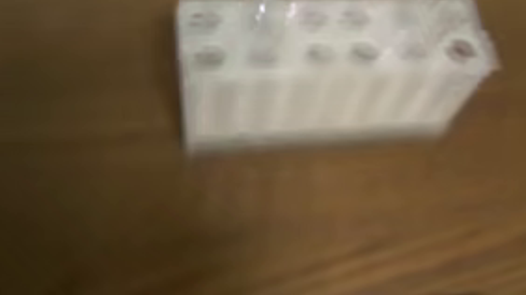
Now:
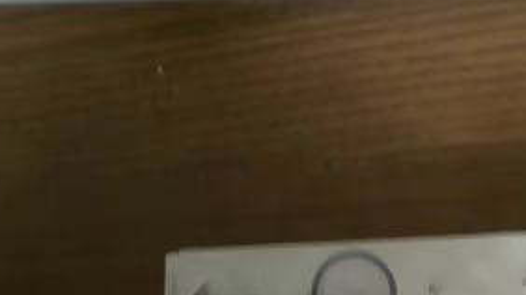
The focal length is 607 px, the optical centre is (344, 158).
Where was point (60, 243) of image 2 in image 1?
[89, 58]
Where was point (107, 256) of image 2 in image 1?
[118, 64]
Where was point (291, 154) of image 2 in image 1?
hidden
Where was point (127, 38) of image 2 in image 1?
out of view
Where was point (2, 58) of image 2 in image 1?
out of view
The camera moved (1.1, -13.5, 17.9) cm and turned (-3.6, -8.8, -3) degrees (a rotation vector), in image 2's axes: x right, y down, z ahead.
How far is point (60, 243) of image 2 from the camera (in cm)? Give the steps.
Same point in image 1: (89, 58)
Lens distortion: small
With the camera's turn undone = (89, 58) rotated by (3.6, 8.8, 3) degrees = (197, 14)
Shift in y = 14 - 243 = -229 px
Pixels from centre = 14 - 158 = -144 px
Depth = (focal length * move down - pixels from centre * move ahead) / shift = (607 * (-13.5) - (-144) * 17.9) / (-229) = (-8194.5 - (-2577.6)) / (-229) = -5616.9 / (-229) = 24.5 cm
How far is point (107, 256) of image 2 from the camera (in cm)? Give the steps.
Same point in image 1: (118, 64)
Lens distortion: small
With the camera's turn undone = (118, 64) rotated by (3.6, 8.8, 3) degrees = (223, 20)
Shift in y = 20 - 256 = -236 px
Pixels from centre = 20 - 158 = -138 px
Depth = (focal length * move down - pixels from centre * move ahead) / shift = (607 * (-13.5) - (-138) * 17.9) / (-236) = (-8194.5 - (-2470.2)) / (-236) = -5724.3 / (-236) = 24.3 cm
